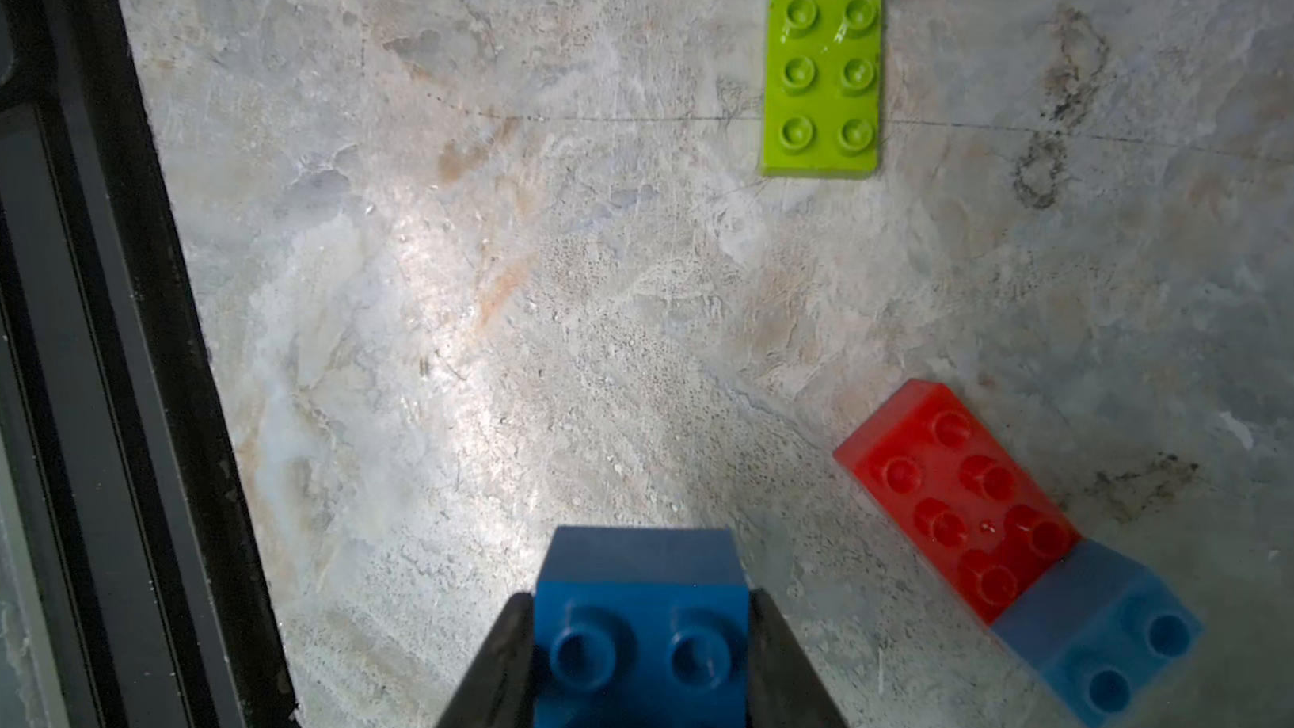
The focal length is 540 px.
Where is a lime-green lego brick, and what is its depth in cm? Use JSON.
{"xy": [823, 26], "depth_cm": 15.6}
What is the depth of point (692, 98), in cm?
16.0
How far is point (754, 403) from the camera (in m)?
0.156
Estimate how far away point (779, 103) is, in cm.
15.4
